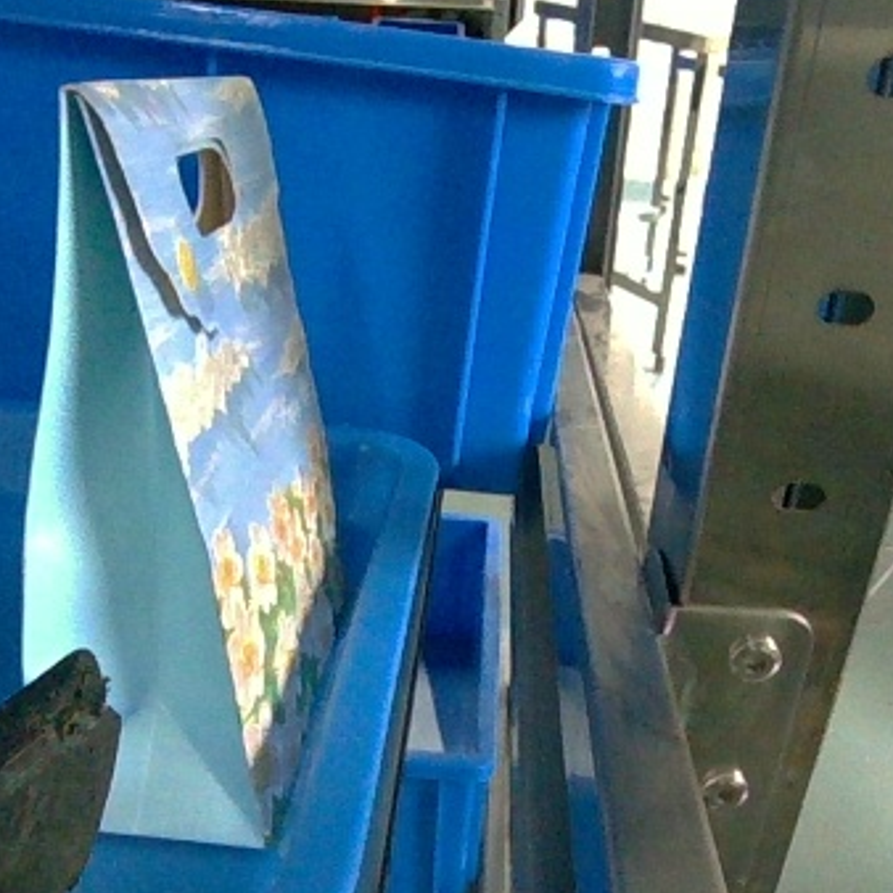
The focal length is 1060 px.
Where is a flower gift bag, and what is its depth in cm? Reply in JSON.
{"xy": [178, 535], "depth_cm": 20.3}
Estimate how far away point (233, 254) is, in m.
0.244
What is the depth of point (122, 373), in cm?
19.3
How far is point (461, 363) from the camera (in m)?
0.404
